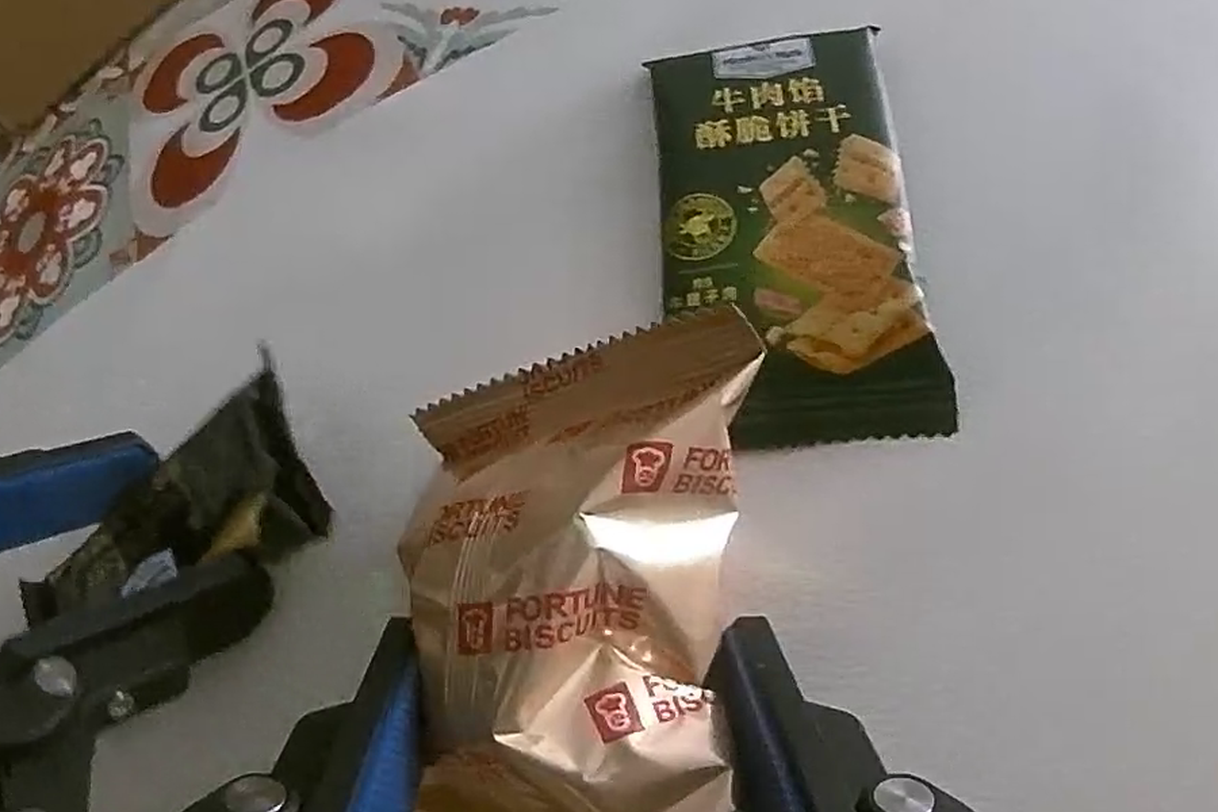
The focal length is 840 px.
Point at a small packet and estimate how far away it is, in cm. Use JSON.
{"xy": [785, 218], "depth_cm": 14.1}
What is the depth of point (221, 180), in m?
0.203
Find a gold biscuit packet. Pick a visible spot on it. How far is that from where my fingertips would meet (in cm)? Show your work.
Where the fingertips would meet: pixel (584, 645), depth ≈ 12.9 cm
Gold biscuit packet: pixel (560, 548), depth ≈ 10.2 cm
Forward = object depth - fingertip depth = 10.2 - 12.9 = -2.7 cm
Right of the fingertips ≈ -0.3 cm
Down from the fingertips ≈ -2.0 cm
Straight-line distance = sqrt(forward^2 + right^2 + down^2) = sqrt((-2.7)^2 + (-0.3)^2 + (-2.0)^2) = 3.4 cm
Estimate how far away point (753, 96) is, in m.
0.152
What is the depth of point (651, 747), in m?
0.094
